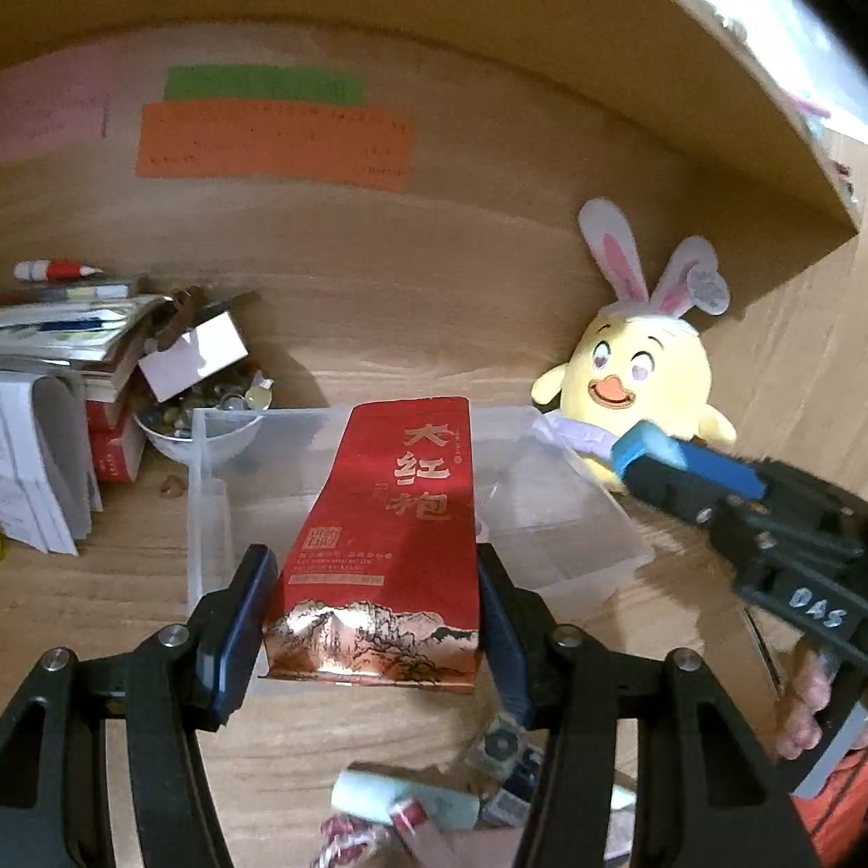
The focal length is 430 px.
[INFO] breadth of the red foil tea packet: 5.1 cm
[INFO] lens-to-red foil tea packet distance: 10.0 cm
